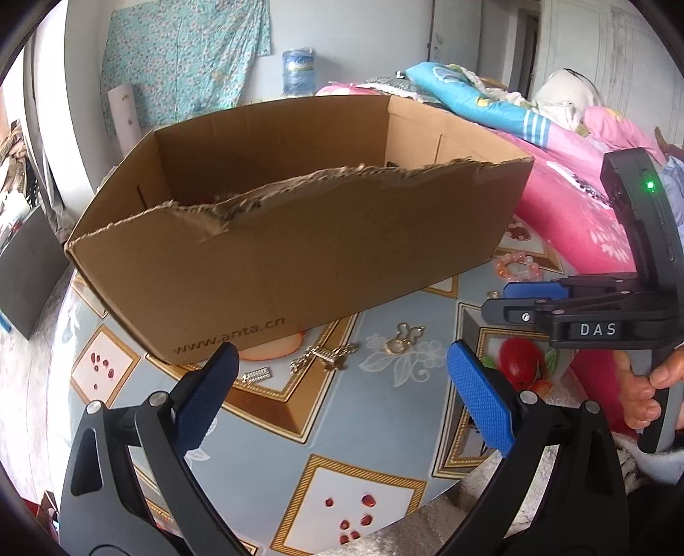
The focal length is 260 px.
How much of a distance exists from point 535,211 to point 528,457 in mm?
386

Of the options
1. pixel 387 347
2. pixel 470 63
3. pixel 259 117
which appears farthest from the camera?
pixel 470 63

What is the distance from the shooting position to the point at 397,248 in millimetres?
153

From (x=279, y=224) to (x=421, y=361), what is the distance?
0.12m

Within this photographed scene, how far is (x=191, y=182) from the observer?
26.1 centimetres

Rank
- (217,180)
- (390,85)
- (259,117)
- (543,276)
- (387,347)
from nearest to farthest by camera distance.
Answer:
(387,347) < (543,276) < (259,117) < (217,180) < (390,85)

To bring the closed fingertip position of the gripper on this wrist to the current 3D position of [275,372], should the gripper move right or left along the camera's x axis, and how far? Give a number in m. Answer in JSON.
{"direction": "left", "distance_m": 0.043}

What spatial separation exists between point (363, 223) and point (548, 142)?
2.336 feet

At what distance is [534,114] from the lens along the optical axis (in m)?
0.47

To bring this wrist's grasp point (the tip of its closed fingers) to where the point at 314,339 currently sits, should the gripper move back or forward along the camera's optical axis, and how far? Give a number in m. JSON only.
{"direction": "forward", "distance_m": 0.042}

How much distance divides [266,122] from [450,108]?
2.273 ft

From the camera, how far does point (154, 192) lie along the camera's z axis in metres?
0.20

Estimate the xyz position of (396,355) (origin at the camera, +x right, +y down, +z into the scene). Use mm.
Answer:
(35, 54, 165)

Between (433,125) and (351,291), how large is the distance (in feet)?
0.69

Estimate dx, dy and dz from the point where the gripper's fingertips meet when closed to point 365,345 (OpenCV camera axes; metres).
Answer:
(0.015, 0.014, 0.040)

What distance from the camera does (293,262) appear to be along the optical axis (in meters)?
0.13

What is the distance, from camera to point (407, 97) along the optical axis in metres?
0.65

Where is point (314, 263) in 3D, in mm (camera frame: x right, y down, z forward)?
(-15, -5, 133)

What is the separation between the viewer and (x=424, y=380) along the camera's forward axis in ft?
0.50

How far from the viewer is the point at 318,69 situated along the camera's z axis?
1667mm

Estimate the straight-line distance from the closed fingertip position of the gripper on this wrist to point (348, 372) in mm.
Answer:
38

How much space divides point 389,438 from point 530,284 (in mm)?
162

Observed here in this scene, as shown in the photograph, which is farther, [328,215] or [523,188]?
[523,188]

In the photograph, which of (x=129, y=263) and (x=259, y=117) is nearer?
(x=129, y=263)

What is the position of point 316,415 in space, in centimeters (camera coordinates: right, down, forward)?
(-1.6, 8.3, 13.6)

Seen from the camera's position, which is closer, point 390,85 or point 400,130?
point 400,130

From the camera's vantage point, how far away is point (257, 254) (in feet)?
0.37
